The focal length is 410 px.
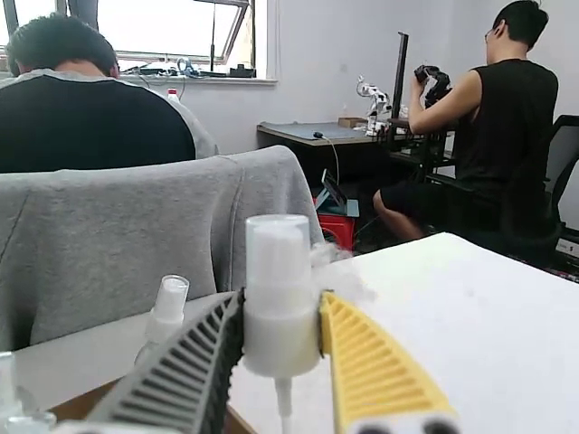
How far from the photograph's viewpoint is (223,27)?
2.212m

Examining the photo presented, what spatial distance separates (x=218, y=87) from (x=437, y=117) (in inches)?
44.71

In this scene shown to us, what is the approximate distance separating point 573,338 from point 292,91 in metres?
2.173

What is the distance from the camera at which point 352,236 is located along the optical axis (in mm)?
1805

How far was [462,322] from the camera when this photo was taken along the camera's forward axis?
480mm

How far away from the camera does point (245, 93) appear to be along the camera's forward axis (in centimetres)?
226.8

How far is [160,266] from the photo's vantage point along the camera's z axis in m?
0.464

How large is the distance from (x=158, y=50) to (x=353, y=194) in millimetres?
1243

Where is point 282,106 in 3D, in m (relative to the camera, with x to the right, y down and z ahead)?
(-0.042, -0.662, 2.408)

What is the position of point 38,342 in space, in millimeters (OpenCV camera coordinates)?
(-268, 132, 436)

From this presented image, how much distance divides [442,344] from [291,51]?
86.44 inches

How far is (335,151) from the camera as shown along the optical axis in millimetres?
2143

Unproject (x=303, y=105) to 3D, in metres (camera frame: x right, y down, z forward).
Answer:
(0.083, -0.687, 2.479)

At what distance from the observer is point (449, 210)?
1.777m

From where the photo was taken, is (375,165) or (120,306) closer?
(120,306)

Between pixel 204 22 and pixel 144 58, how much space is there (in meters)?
0.370

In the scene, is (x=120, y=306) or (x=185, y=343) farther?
(x=120, y=306)

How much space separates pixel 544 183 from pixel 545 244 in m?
0.265

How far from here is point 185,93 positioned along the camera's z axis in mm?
2109

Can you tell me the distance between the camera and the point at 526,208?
62.42 inches

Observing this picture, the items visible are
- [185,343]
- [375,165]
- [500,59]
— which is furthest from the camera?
[375,165]

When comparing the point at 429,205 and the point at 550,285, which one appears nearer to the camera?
the point at 550,285

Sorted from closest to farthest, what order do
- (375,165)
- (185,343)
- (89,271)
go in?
(185,343), (89,271), (375,165)
